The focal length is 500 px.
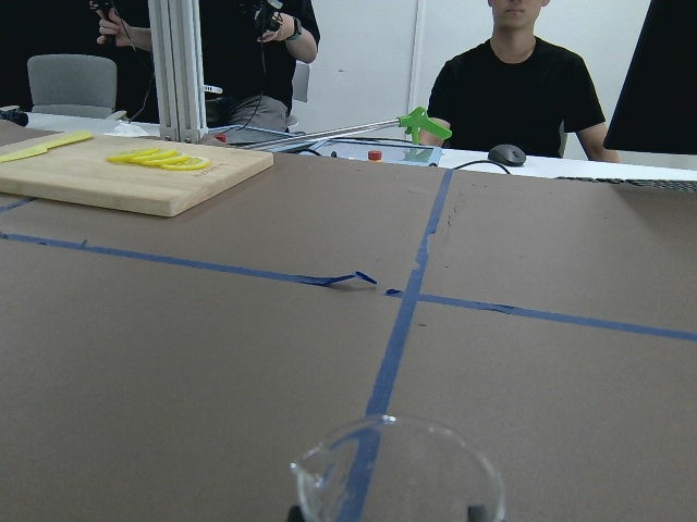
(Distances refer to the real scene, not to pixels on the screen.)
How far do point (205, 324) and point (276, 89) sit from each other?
154.5 cm

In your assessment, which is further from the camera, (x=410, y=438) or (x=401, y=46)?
(x=401, y=46)

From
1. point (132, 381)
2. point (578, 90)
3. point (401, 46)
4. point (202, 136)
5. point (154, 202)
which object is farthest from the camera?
point (401, 46)

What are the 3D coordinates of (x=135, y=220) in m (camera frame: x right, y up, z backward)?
(-0.199, 0.036, -0.468)

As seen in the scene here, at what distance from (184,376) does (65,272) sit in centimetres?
16.7

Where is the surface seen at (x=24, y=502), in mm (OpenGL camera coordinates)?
(-121, -91, -186)

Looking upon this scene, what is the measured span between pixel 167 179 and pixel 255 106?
114.3 centimetres

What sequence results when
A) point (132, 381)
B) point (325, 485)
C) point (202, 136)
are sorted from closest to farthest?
point (325, 485) < point (132, 381) < point (202, 136)

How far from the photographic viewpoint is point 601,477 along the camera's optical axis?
0.210 m

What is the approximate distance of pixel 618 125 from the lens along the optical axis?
68.9 cm

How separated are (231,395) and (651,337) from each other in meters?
0.257

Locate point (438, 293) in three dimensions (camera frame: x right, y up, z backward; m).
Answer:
(0.063, -0.024, -0.358)

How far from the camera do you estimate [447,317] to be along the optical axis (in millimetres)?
327

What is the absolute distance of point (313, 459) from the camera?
0.211 m

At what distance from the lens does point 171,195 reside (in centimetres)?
48.4

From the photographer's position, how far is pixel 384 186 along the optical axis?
61.3 centimetres

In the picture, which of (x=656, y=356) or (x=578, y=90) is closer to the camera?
(x=656, y=356)

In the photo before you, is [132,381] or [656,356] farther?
[656,356]

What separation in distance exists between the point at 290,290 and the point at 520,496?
201 mm

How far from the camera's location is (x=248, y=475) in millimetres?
203

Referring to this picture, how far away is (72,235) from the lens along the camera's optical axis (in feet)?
1.404

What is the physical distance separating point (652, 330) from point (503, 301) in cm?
9.4

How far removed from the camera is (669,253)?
1.470 ft
